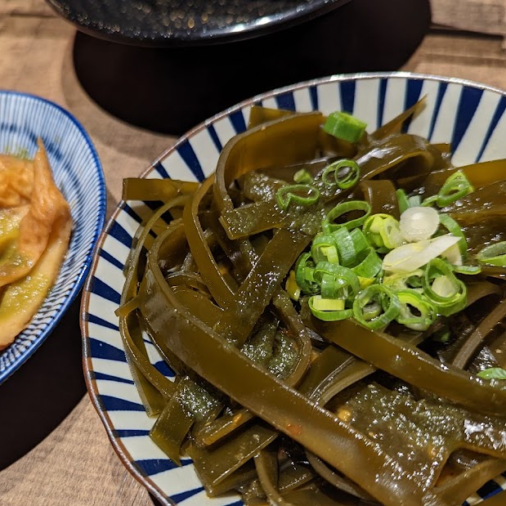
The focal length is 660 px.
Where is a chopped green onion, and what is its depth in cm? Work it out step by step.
Location: (417, 253)
Opposite edges: (382, 266), (458, 238)
Size in pixels = sqrt((458 - 382)^2 + (266 - 238)^2) = 81 px
True size: about 1.9 cm
Distance from the camera = focal length * true size / size in pixels = 660 * 1.9 / 81 = 15.5 cm
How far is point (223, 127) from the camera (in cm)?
19.5
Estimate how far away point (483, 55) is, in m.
0.233
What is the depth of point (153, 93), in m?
0.255
